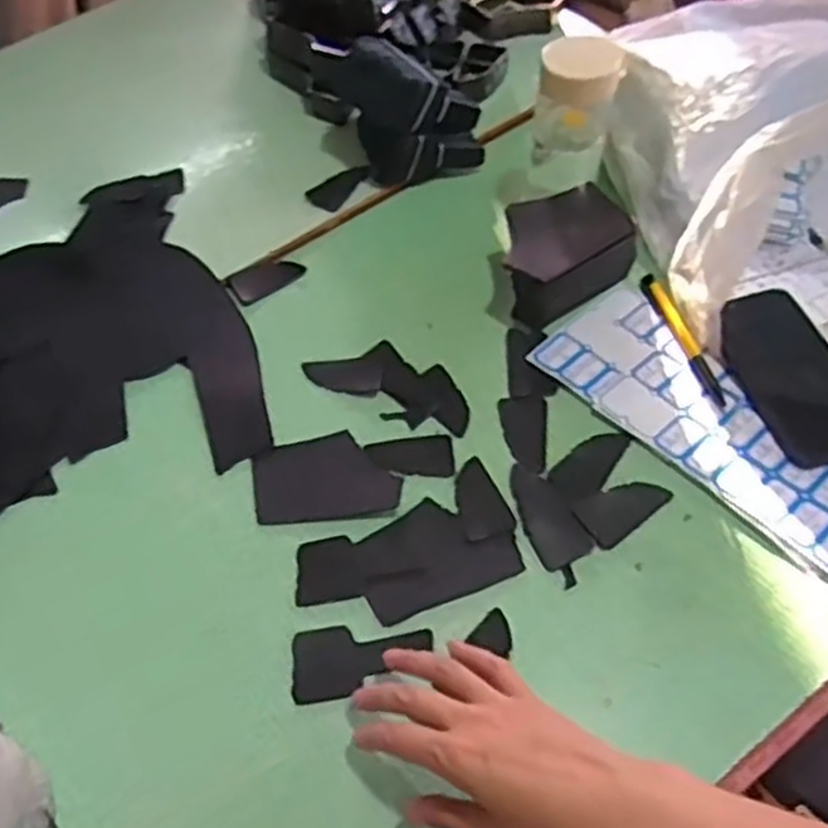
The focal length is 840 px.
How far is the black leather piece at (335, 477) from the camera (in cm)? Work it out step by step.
Edges: (253, 495), (401, 479)
True size across the line of sight ~ 11.1 cm
Size in the image = sqrt((401 - 253)**2 + (495 - 479)**2) = 149 px
Depth = focal length * true size / size in the image = 840 * 11.1 / 149 = 62.6 cm
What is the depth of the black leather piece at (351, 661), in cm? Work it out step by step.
Edges: (292, 670), (432, 648)
True size across the line of sight ~ 9.2 cm
Size in the image = sqrt((432 - 292)**2 + (670 - 648)**2) = 142 px
Depth = focal length * true size / size in the image = 840 * 9.2 / 142 = 54.4 cm
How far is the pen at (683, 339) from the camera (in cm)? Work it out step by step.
Edges: (645, 275), (725, 405)
True size across the line of sight ~ 12.0 cm
Size in the image = sqrt((725 - 645)**2 + (405 - 275)**2) = 153 px
Depth = focal length * true size / size in the image = 840 * 12.0 / 153 = 65.9 cm
